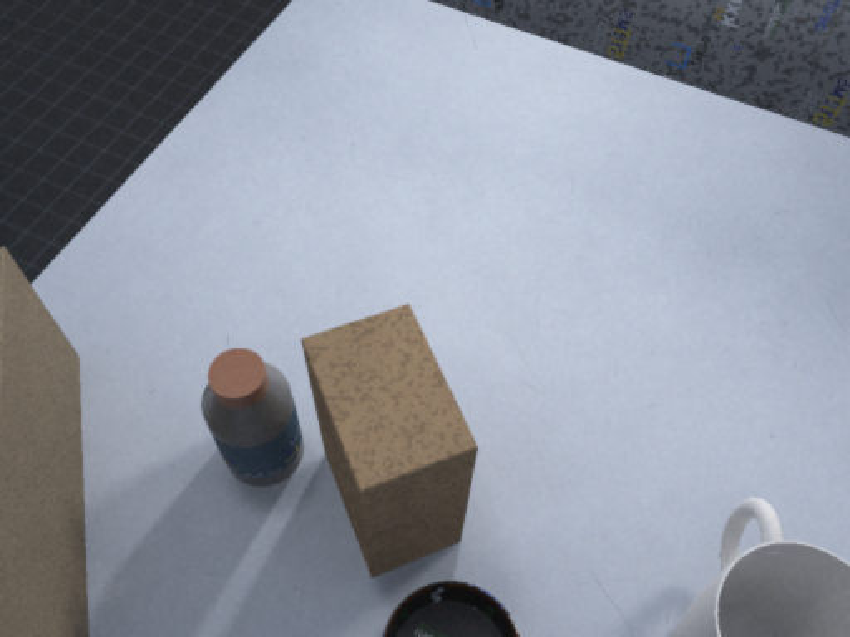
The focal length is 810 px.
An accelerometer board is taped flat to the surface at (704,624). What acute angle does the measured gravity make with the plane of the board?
about 1 degree
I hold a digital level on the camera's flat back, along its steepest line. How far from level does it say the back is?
about 32 degrees
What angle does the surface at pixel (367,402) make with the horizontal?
about 0 degrees
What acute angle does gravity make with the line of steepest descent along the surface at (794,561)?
about 1 degree
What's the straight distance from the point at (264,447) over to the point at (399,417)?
about 116 millimetres
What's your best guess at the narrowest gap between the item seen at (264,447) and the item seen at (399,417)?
about 13 millimetres
